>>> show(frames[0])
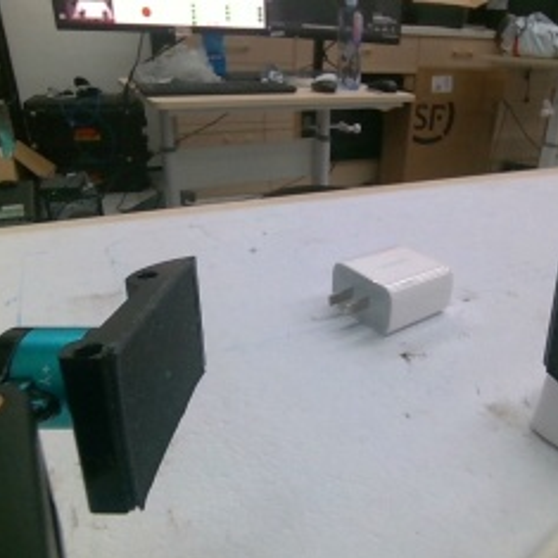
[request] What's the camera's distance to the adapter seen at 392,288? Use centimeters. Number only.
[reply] 25.8
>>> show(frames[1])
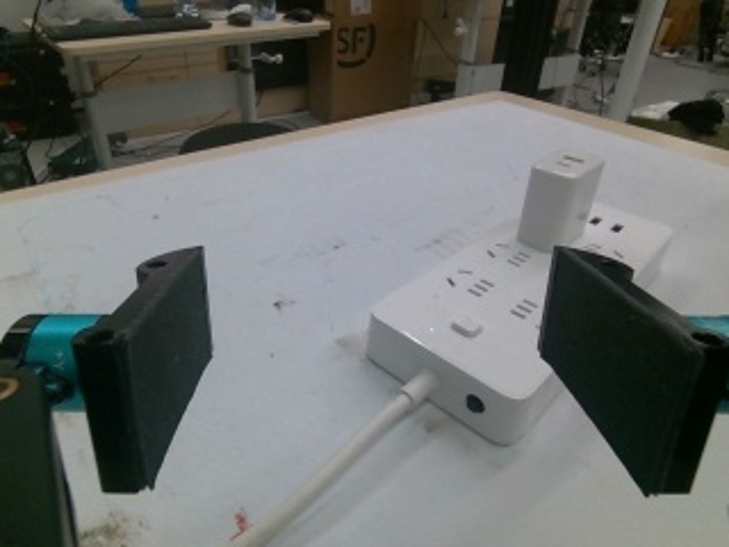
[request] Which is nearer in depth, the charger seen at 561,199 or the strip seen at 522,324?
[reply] strip
